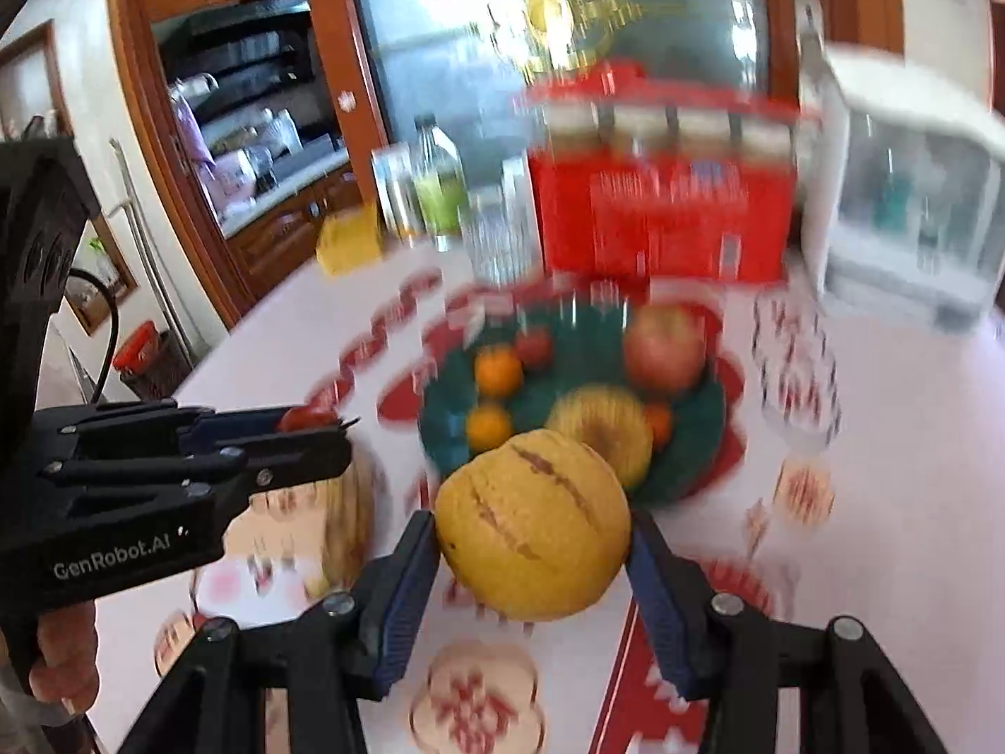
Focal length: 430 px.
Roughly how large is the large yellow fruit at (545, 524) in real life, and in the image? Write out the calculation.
Physical size ≈ 4.9 cm
Endpoints: (454, 575), (620, 483)
Apparent size = √((620 - 454)² + (575 - 483)²) = 190 px
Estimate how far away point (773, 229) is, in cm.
38.5
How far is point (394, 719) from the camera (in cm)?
20.3
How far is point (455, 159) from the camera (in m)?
0.54
